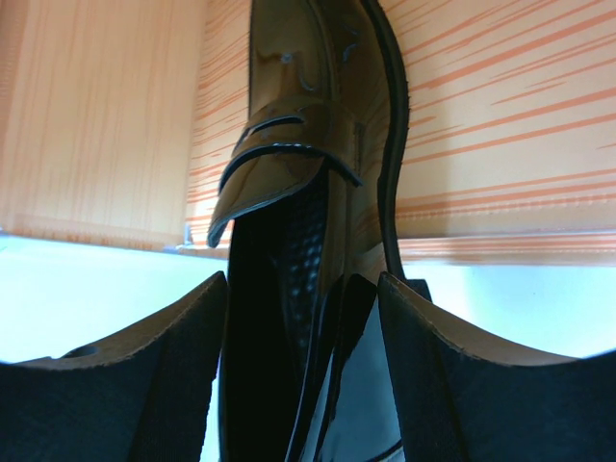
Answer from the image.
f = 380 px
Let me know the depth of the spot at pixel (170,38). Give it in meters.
0.362 meters
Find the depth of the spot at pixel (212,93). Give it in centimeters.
35.8 centimeters
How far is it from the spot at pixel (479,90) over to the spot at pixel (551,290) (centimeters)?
17.5 centimeters
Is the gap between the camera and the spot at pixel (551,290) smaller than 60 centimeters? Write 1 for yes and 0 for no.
1
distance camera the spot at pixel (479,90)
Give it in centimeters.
16.9 centimeters
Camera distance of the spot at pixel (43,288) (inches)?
11.7 inches
